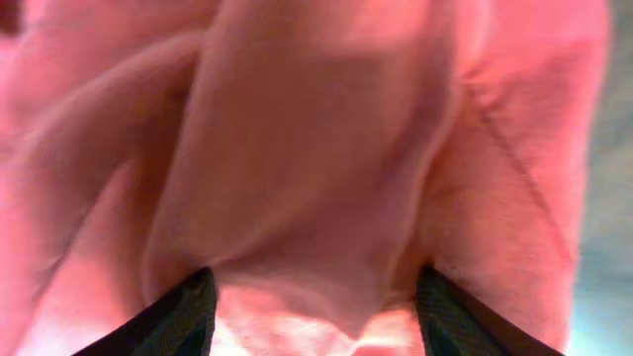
1. Along the gripper's forward direction, how far do the fingertips have left to the cloth near (313, 146)? Report lengths in cm.
About 2 cm along the axis.
2. What's the image-vertical offset of the cloth near (313, 146) from the gripper's line in the wrist camera? Report lengths in cm.
Just 4 cm up.
